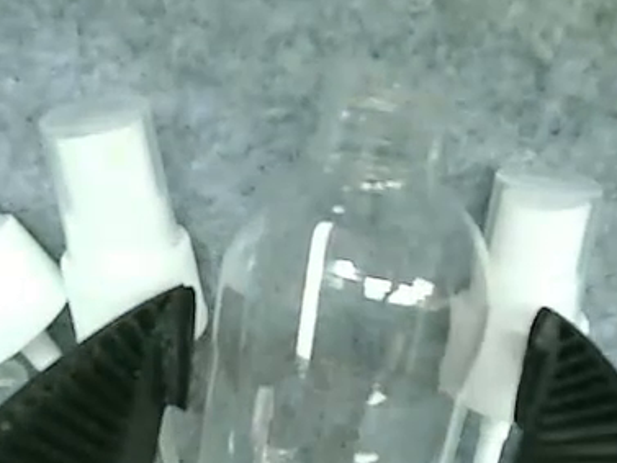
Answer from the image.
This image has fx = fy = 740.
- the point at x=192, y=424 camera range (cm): 13.9
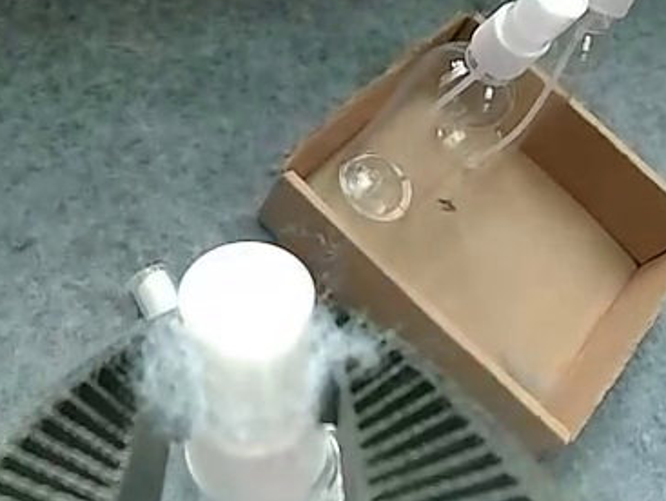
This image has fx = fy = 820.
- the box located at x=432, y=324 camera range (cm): 32.0
